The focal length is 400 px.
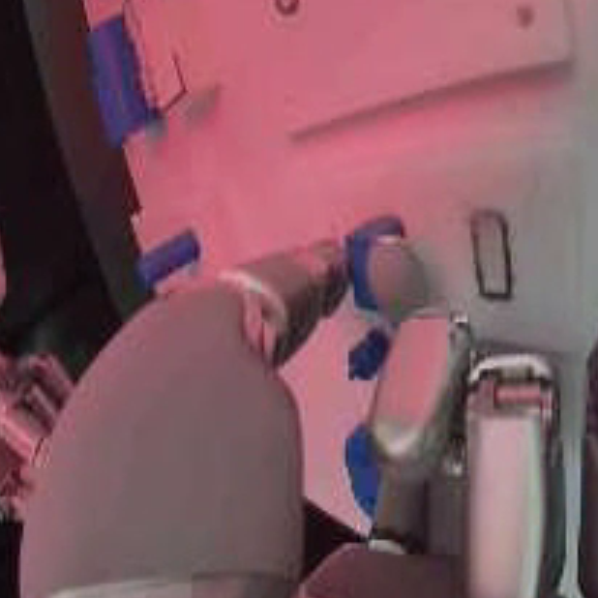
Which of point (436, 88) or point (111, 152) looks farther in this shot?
point (111, 152)

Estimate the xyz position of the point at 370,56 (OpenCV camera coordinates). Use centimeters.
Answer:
(2.0, -6.1, 11.1)

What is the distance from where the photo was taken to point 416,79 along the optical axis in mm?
102

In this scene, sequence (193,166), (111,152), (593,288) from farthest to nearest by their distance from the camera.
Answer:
1. (111,152)
2. (193,166)
3. (593,288)

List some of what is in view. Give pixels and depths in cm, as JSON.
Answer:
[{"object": "small blue peg", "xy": [370, 262], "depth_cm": 11.9}]

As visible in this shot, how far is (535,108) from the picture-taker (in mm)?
86

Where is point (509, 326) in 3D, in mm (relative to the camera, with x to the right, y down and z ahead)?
(65, 6, 108)

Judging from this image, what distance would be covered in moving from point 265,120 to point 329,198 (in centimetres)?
4.4

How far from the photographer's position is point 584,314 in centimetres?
9.1

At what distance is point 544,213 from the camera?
0.297 feet

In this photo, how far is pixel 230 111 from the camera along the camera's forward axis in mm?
182

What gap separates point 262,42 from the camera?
14.6cm

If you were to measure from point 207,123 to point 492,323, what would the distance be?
166 millimetres

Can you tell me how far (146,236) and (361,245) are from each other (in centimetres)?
25.6

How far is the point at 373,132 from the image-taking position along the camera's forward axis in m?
0.128

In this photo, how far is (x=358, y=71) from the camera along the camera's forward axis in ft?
0.380
